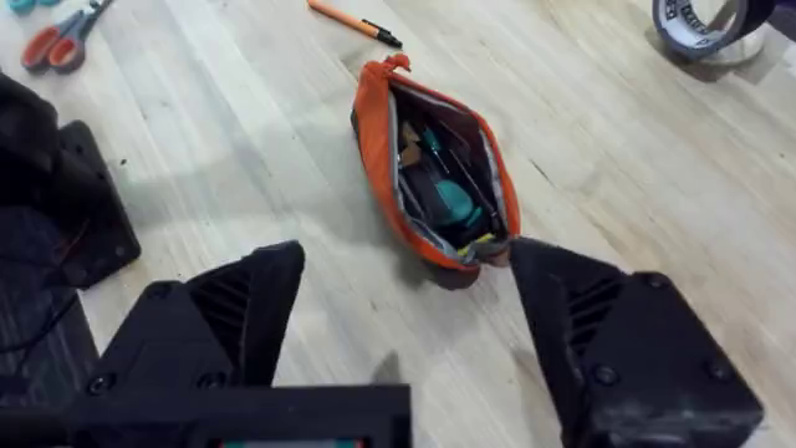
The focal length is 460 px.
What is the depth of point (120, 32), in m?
0.588
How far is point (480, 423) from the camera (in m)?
0.370
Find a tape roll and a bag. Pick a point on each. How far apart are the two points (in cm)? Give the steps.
Tape roll: at (689, 37), depth: about 46.8 cm
Bag: at (432, 161), depth: about 43.2 cm
Gap across the image: about 29.8 cm
Depth gap = 46.8 - 43.2 = 3.6 cm
Total distance = sqrt(gap across the image^2 + depth gap^2) = sqrt(29.8^2 + 3.6^2) = 30.0 cm
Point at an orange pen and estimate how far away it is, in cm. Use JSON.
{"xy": [363, 25], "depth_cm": 54.1}
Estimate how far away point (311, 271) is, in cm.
43.6
